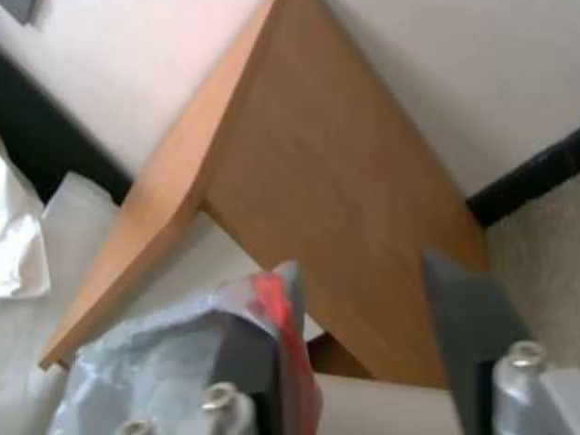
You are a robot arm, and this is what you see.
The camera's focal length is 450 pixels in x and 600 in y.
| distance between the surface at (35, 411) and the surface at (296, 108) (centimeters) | 47.8 |
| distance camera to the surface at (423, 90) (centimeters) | 61.9 |
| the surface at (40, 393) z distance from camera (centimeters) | 65.2 |
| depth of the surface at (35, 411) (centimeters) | 64.2 |
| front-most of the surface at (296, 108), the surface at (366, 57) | surface at (296, 108) |
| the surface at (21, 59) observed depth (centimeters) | 79.4 |
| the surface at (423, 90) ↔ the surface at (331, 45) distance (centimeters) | 14.8 |
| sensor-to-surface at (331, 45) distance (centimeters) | 56.4 |
